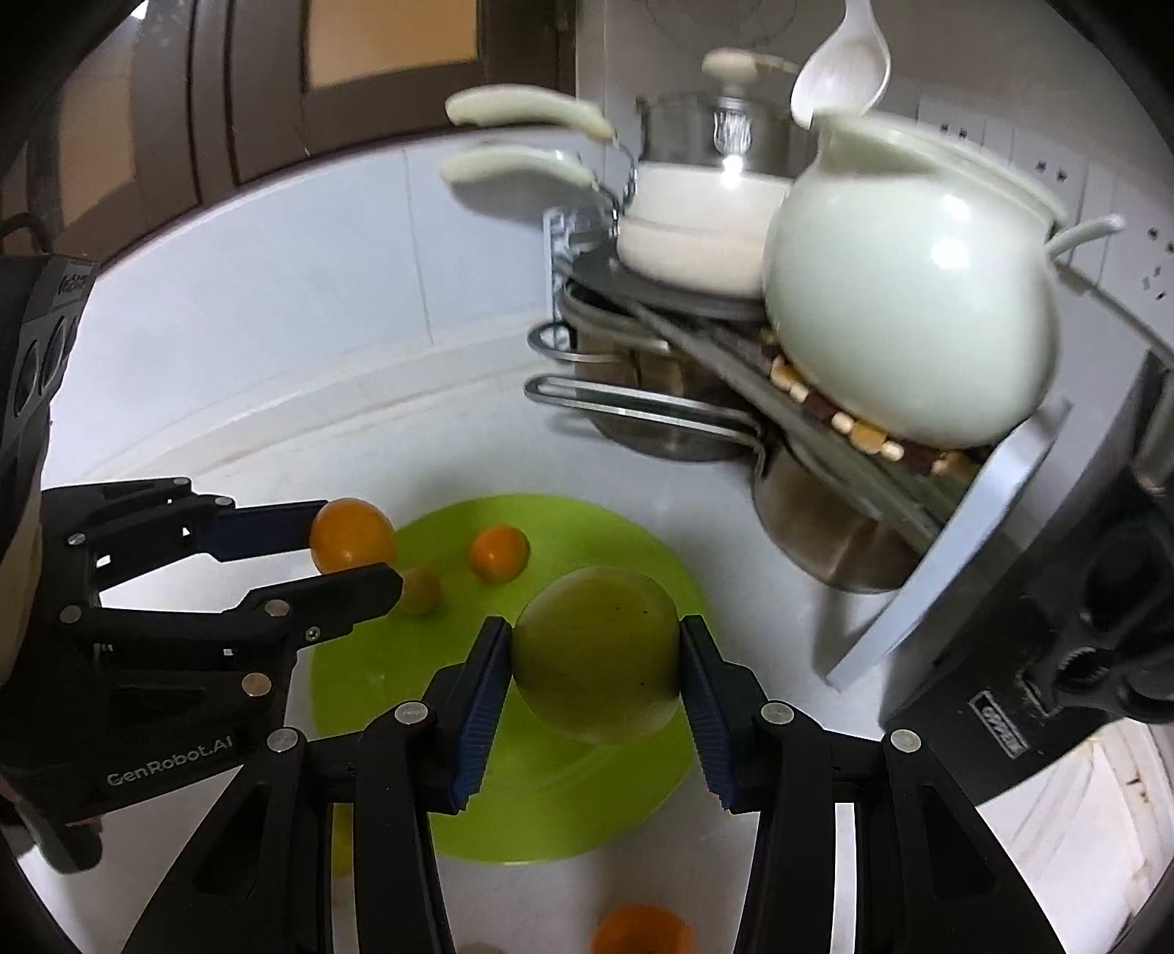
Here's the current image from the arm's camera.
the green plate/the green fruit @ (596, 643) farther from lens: green plate
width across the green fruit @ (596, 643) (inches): 1.6
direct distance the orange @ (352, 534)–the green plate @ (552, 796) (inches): 5.6
